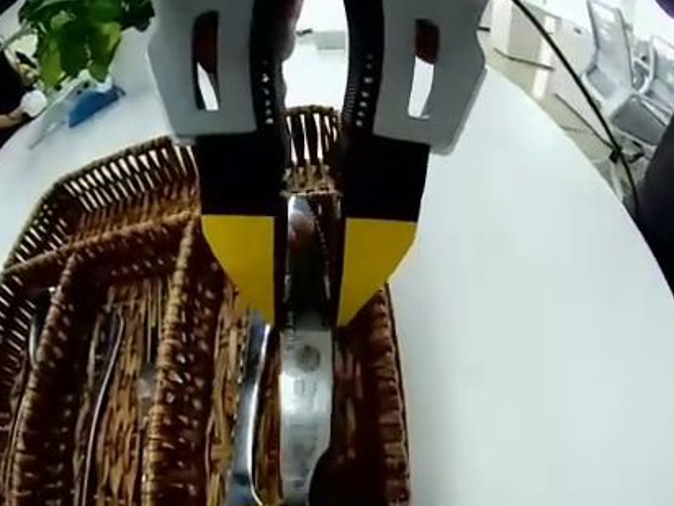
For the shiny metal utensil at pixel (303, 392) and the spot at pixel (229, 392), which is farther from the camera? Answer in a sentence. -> Of the shiny metal utensil at pixel (303, 392) and the spot at pixel (229, 392), the one sitting further away is the spot at pixel (229, 392).
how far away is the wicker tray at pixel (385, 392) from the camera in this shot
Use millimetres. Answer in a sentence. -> In this image, the depth of the wicker tray at pixel (385, 392) is roughly 101 mm.
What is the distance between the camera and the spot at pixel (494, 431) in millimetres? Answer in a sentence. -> From the lens, the spot at pixel (494, 431) is about 135 mm away.
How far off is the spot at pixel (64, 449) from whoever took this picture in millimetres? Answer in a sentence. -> Looking through the camera, the spot at pixel (64, 449) is about 118 mm away.
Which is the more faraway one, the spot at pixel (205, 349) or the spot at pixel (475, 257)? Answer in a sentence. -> From the camera's viewpoint, the farther of the spot at pixel (205, 349) and the spot at pixel (475, 257) is the spot at pixel (475, 257).
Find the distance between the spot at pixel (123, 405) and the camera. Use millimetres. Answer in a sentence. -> The spot at pixel (123, 405) has a depth from the camera of 143 mm.
